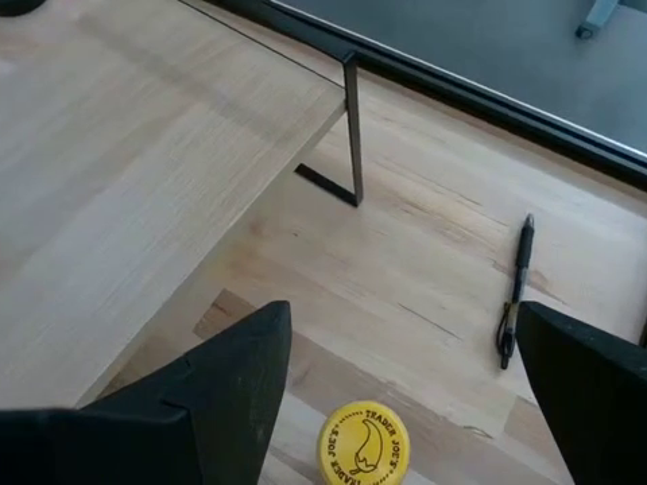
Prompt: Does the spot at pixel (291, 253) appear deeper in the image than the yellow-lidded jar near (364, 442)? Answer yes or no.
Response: Yes

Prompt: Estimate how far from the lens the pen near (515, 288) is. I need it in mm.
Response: 355 mm

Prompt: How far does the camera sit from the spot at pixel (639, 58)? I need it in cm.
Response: 140.2 cm

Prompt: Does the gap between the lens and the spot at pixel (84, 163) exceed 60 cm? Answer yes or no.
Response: No

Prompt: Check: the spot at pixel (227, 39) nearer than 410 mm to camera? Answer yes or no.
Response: Yes

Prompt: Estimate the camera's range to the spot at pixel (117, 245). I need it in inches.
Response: 9.6 in

